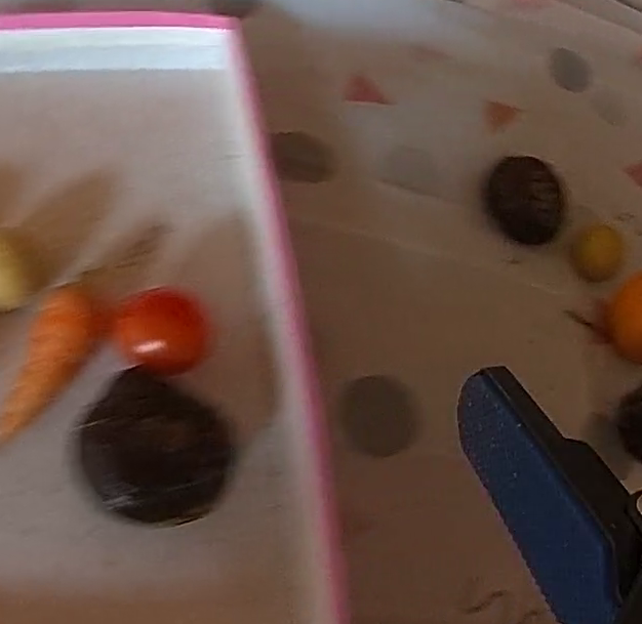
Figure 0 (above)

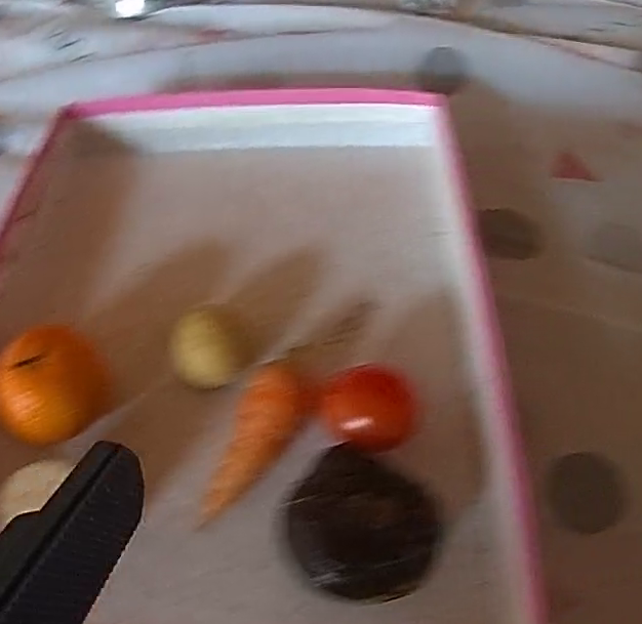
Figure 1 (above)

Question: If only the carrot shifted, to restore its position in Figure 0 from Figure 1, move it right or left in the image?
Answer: left

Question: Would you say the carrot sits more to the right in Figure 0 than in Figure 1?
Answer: no

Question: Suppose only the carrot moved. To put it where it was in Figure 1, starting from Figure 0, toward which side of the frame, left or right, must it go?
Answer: right

